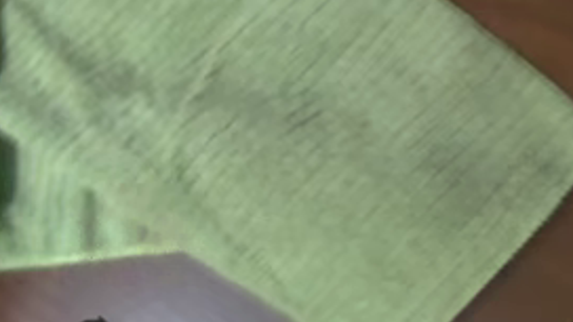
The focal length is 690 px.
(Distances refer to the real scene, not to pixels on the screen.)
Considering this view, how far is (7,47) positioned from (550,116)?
0.884 ft

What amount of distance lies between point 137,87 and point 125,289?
0.312ft

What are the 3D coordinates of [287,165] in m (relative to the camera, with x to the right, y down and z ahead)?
(0.001, 0.002, 0.293)

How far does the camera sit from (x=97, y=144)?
322 millimetres

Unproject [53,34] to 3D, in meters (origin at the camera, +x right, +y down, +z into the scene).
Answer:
(-0.119, -0.065, 0.356)

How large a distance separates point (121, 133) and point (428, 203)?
0.144m

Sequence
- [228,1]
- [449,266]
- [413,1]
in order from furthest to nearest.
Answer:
1. [228,1]
2. [413,1]
3. [449,266]

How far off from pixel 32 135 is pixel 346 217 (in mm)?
160

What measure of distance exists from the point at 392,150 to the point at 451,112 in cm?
3.0

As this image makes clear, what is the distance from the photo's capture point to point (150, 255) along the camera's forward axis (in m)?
0.326

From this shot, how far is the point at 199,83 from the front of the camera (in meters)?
0.322

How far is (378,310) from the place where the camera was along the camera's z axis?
0.906 ft

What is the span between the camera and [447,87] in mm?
287

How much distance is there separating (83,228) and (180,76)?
86 mm

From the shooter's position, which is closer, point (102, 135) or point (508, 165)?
point (508, 165)

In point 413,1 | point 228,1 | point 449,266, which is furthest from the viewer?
point 228,1

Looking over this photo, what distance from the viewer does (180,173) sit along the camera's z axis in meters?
0.306

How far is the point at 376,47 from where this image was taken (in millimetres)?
307

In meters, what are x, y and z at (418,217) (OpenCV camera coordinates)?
(0.053, 0.023, 0.274)

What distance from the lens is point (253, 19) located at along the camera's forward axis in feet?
1.063

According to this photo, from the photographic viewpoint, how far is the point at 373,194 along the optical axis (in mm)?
280

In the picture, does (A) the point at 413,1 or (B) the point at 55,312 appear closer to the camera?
(A) the point at 413,1

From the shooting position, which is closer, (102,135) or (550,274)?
(550,274)
